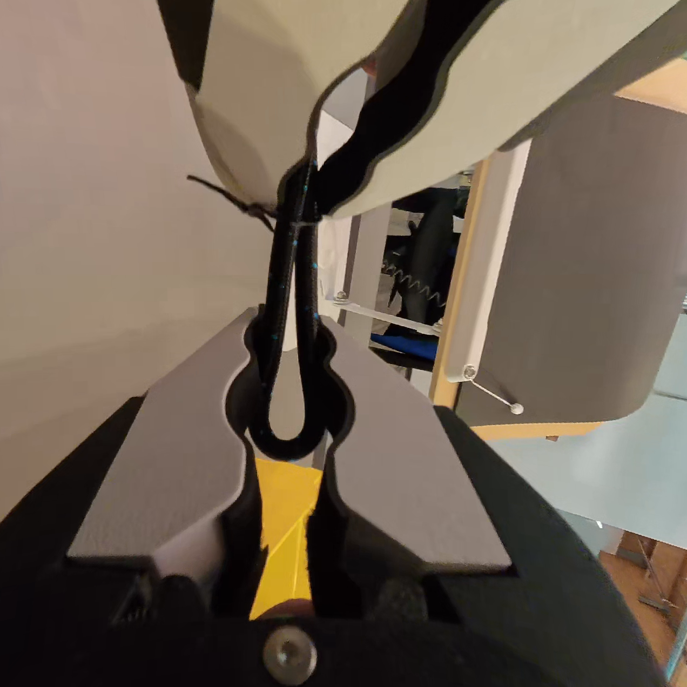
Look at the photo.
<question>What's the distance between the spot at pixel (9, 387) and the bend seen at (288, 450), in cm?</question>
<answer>15.4cm.</answer>
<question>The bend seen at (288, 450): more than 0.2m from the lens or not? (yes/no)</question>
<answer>No.</answer>
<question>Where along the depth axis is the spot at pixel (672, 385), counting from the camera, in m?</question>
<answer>4.231m.</answer>
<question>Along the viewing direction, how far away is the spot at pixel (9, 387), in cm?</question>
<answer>18.1cm.</answer>
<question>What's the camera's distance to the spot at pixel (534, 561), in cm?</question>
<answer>6.7cm.</answer>
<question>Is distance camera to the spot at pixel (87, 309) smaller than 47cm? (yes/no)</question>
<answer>Yes.</answer>
